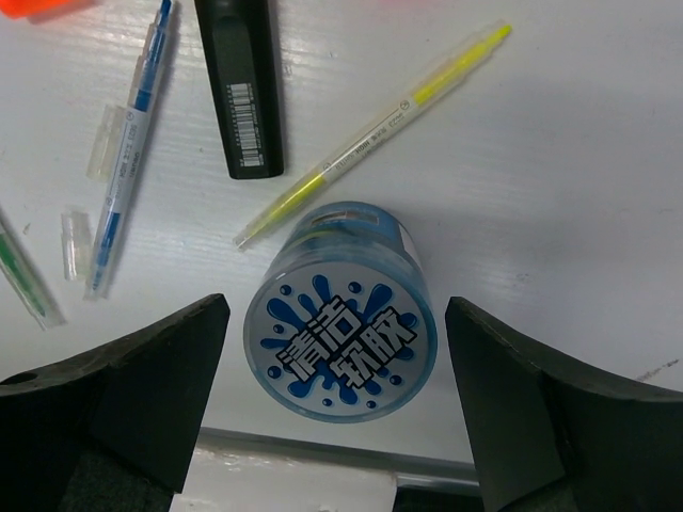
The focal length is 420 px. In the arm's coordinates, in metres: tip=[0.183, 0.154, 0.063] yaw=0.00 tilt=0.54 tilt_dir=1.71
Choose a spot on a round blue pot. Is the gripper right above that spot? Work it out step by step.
Round blue pot: pixel (339, 347)
Where the gripper would land: (334, 306)
Offset right in the image ≈ 0.004 m
Offset up in the image ≈ -0.006 m
Image right, in the arm's axes = (cos(yaw), sin(yaw)) = (cos(0.00), sin(0.00)) = (1.000, 0.000)
Image up, in the arm's axes = (-sin(yaw), cos(yaw)) = (0.000, 1.000)
Move = offset right × image right + offset up × image up = 0.004 × (1.000, 0.000) + (-0.006) × (0.000, 1.000) = (0.004, -0.006) m
New position = tip + move = (0.183, 0.154) + (0.004, -0.006) = (0.187, 0.148) m
Distance to move = √(0.004² + (-0.006)²) = 0.007 m
Lined up (within 0.02 m)? 0.007 < 0.02, so yes
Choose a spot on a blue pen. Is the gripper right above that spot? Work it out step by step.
Blue pen: pixel (125, 160)
Where the gripper would land: (334, 306)
Offset right in the image ≈ -0.100 m
Offset up in the image ≈ 0.045 m
Image right, in the arm's axes = (cos(yaw), sin(yaw)) = (cos(0.00), sin(0.00)) = (1.000, 0.000)
Image up, in the arm's axes = (-sin(yaw), cos(yaw)) = (0.000, 1.000)
Move = offset right × image right + offset up × image up = -0.100 × (1.000, 0.000) + 0.045 × (0.000, 1.000) = (-0.100, 0.045) m
New position = tip + move = (0.183, 0.154) + (-0.100, 0.045) = (0.083, 0.199) m
Distance to move = √((-0.100)² + 0.045²) = 0.110 m
Lined up (within 0.02 m)? 0.110 ≥ 0.02, so no
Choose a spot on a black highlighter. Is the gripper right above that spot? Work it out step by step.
Black highlighter: pixel (240, 85)
Where the gripper would land: (334, 306)
Offset right in the image ≈ -0.040 m
Offset up in the image ≈ 0.076 m
Image right, in the arm's axes = (cos(yaw), sin(yaw)) = (cos(0.00), sin(0.00)) = (1.000, 0.000)
Image up, in the arm's axes = (-sin(yaw), cos(yaw)) = (0.000, 1.000)
Move = offset right × image right + offset up × image up = -0.040 × (1.000, 0.000) + 0.076 × (0.000, 1.000) = (-0.040, 0.076) m
New position = tip + move = (0.183, 0.154) + (-0.040, 0.076) = (0.143, 0.230) m
Distance to move = √((-0.040)² + 0.076²) = 0.086 m
Lined up (within 0.02 m)? 0.086 ≥ 0.02, so no
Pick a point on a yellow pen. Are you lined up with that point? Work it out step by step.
Yellow pen: pixel (380, 128)
Where the gripper would land: (334, 306)
Offset right in the image ≈ 0.014 m
Offset up in the image ≈ 0.059 m
Image right, in the arm's axes = (cos(yaw), sin(yaw)) = (cos(0.00), sin(0.00)) = (1.000, 0.000)
Image up, in the arm's axes = (-sin(yaw), cos(yaw)) = (0.000, 1.000)
Move = offset right × image right + offset up × image up = 0.014 × (1.000, 0.000) + 0.059 × (0.000, 1.000) = (0.014, 0.059) m
New position = tip + move = (0.183, 0.154) + (0.014, 0.059) = (0.197, 0.213) m
Distance to move = √(0.014² + 0.059²) = 0.061 m
Lined up (within 0.02 m)? 0.061 ≥ 0.02, so no
